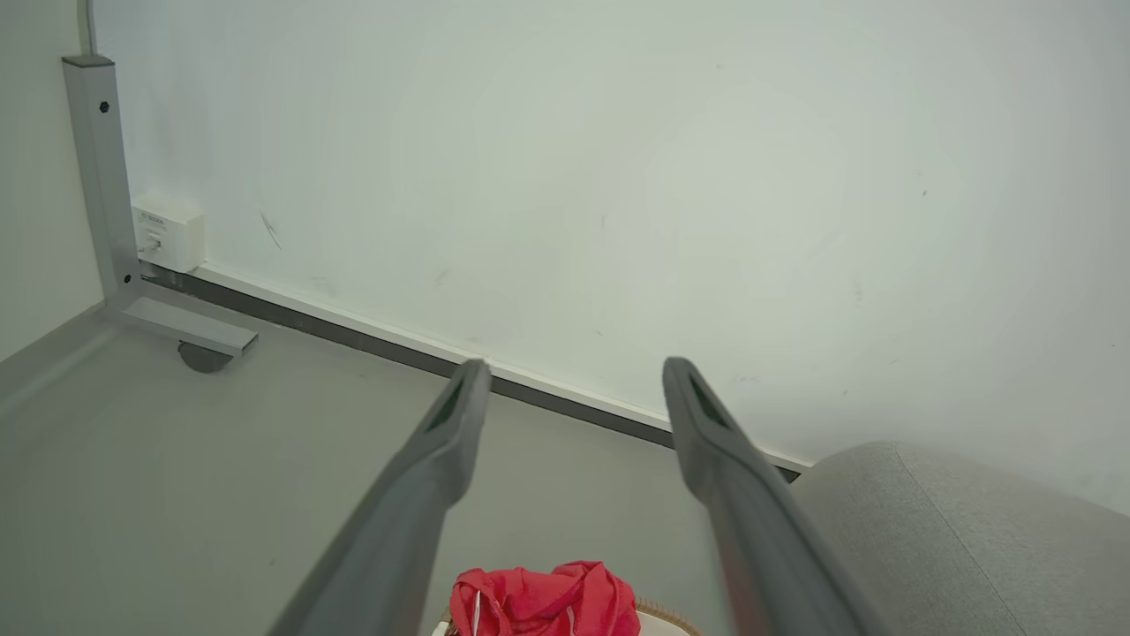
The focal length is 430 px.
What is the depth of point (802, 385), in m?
0.79
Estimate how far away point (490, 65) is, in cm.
53.0
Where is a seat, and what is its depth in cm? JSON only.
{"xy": [953, 530], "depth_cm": 45.0}
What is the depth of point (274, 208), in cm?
63.6
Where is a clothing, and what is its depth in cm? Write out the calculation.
Location: (543, 601)
Edge pixels: (450, 598), (635, 598)
Size in the image = 635 − 450 = 185 px
True size ≈ 17.9 cm
Depth = focal length × true size / size in the image = 430 × 17.9 / 185 = 41.6 cm
